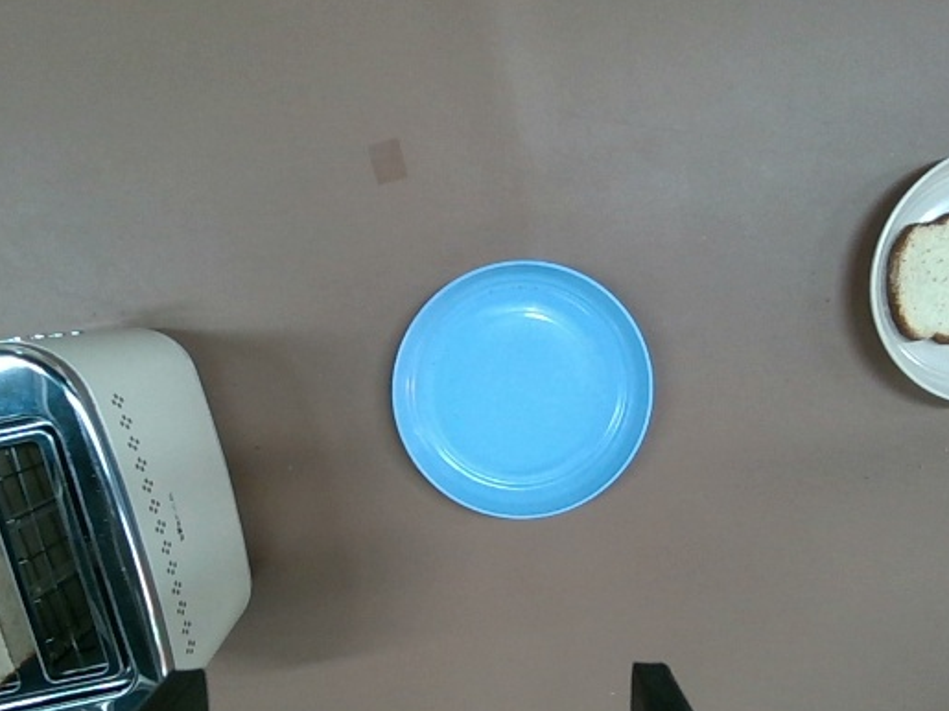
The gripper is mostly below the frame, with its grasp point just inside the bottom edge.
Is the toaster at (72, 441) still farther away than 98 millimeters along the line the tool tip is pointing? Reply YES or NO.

YES

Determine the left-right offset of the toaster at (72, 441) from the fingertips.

20.6 centimeters left

